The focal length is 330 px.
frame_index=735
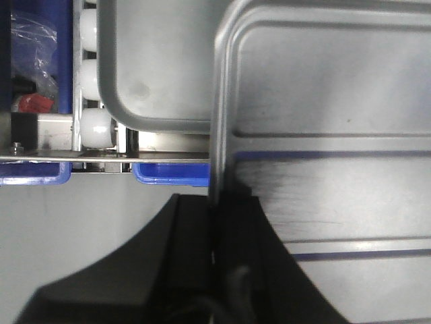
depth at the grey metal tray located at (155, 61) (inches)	11
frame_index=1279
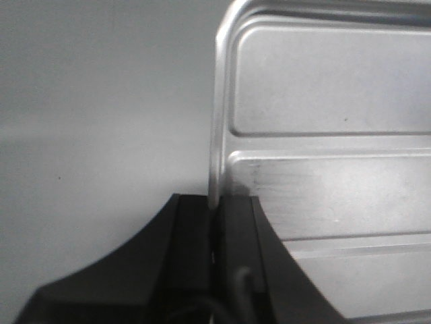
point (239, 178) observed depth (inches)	5
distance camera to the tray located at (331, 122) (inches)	5
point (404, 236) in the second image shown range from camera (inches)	6
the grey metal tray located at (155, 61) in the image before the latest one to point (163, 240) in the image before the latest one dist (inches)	9
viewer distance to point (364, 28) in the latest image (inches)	5
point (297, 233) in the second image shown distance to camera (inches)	6
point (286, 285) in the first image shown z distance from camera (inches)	3
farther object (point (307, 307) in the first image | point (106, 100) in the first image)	point (106, 100) in the first image
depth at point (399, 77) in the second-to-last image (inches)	5
